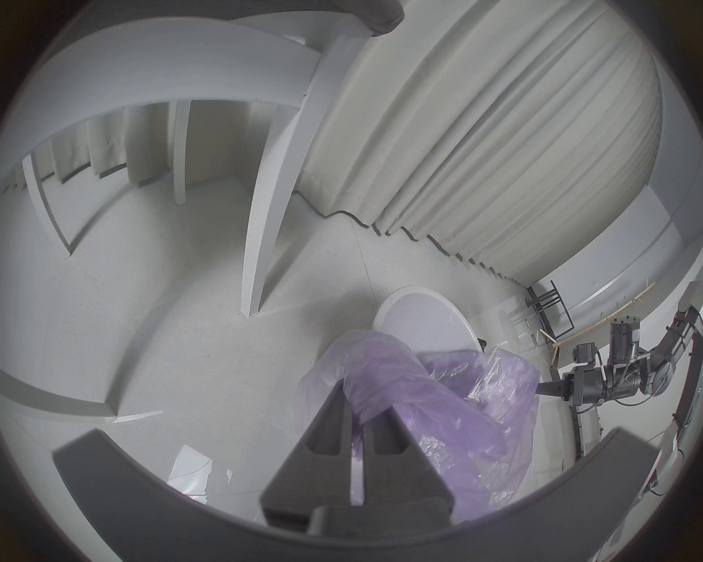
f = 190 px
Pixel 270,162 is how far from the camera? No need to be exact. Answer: 5 inches
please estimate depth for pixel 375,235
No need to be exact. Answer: 29 inches
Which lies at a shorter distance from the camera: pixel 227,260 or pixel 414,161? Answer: pixel 227,260
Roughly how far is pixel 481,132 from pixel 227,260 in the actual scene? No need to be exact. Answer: 31 inches
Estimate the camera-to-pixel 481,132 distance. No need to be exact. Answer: 16 inches
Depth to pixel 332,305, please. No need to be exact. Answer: 18 inches
